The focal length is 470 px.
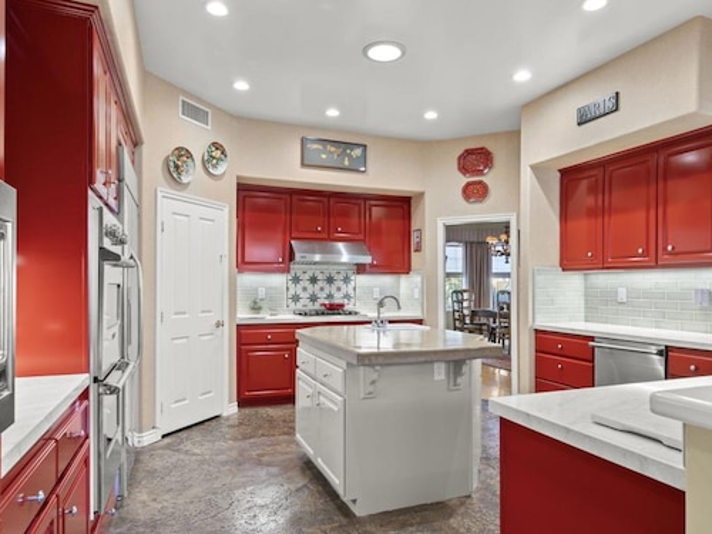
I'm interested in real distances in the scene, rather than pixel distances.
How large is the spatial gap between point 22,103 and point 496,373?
5701 mm

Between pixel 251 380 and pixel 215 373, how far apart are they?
0.50 m

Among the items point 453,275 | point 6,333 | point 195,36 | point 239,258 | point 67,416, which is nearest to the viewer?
point 6,333

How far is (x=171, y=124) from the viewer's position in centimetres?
393

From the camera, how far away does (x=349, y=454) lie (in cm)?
242

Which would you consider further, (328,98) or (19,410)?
(328,98)

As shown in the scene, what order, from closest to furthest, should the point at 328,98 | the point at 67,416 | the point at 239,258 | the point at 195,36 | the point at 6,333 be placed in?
1. the point at 6,333
2. the point at 67,416
3. the point at 195,36
4. the point at 328,98
5. the point at 239,258

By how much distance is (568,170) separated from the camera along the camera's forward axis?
4344 millimetres

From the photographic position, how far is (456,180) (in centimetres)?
534

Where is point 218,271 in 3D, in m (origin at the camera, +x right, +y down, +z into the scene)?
(-1.25, 0.04, 4.34)

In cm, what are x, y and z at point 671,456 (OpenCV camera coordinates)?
(59, 36, 87)

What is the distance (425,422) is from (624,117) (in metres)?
2.59

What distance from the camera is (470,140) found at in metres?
5.28

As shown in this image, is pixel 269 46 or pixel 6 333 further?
pixel 269 46

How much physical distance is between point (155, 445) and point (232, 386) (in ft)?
3.39

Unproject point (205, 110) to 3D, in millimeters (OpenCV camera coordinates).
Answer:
(-1335, -1390, 4286)

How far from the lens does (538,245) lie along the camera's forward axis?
437 centimetres

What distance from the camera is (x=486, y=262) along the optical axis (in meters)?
11.3

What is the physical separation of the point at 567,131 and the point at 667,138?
719 mm

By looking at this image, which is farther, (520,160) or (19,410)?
(520,160)

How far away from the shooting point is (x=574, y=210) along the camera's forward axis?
14.1 ft

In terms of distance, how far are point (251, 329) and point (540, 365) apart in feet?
9.07

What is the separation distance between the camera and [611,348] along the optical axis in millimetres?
3482
